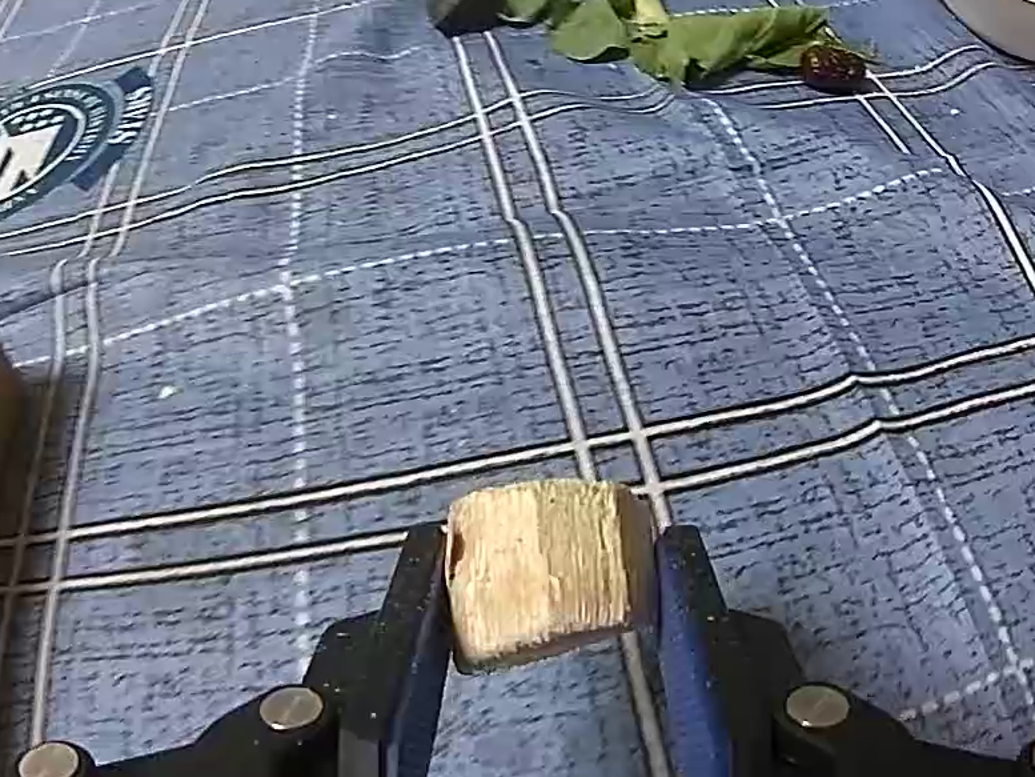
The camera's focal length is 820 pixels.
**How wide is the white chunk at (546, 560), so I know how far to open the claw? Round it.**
Approximately 3 cm.

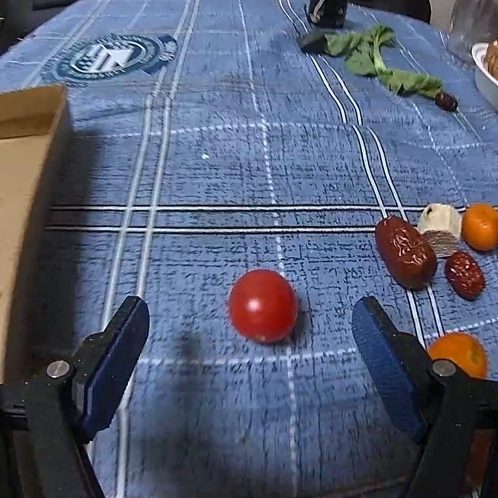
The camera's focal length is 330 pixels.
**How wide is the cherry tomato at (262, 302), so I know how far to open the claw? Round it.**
Approximately 3 cm.

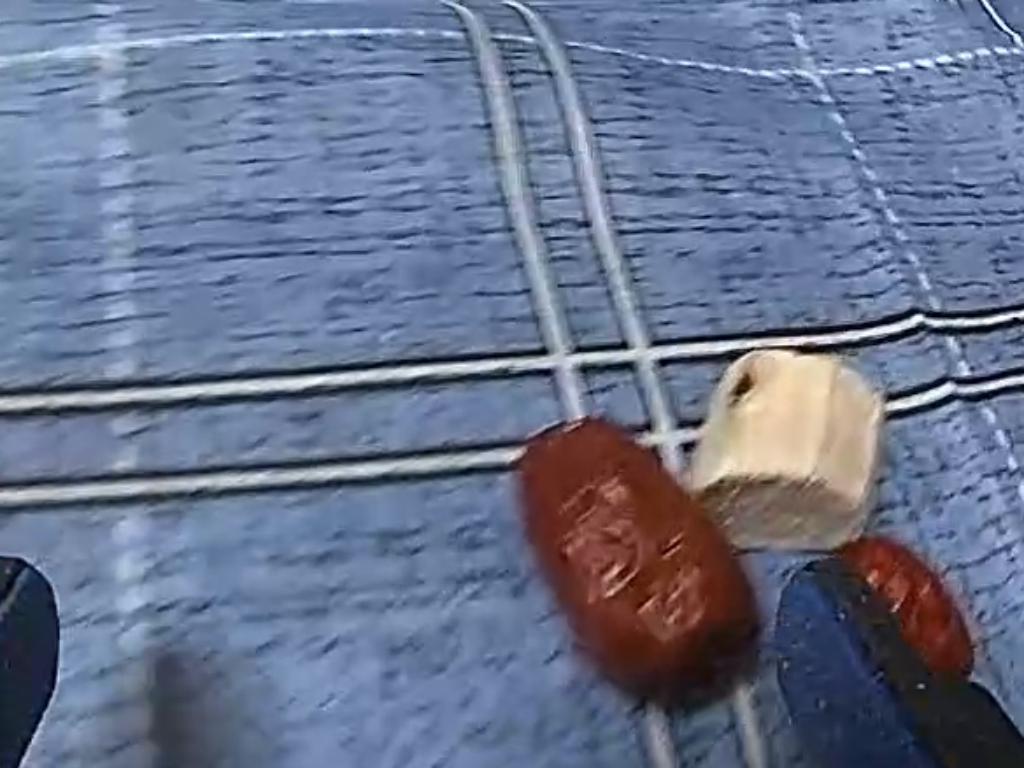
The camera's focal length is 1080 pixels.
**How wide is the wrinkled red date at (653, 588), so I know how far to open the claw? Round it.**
Approximately 2 cm.

